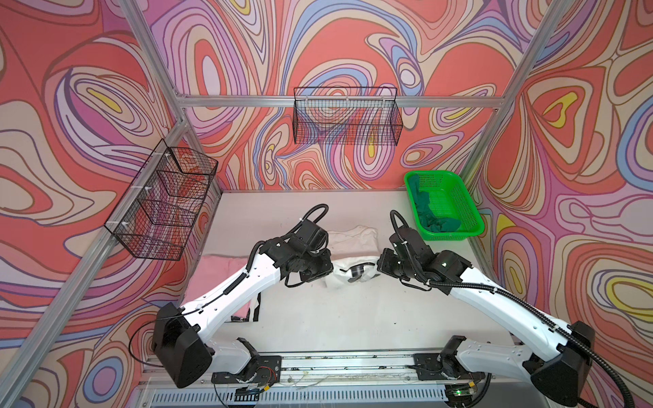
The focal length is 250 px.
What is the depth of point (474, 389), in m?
0.71
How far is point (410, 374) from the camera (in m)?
0.74
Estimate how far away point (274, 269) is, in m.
0.50
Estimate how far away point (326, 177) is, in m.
1.24
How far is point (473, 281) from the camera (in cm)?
49.3
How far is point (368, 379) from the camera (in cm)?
73.6
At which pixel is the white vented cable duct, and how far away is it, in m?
(421, 395), 0.709 m
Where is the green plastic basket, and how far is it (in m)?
(437, 199), 1.215 m
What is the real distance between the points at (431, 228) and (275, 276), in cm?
71.8
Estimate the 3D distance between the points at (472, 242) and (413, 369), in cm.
60.8
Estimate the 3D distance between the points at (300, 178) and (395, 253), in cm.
69.6
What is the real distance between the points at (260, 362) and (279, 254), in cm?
43.3
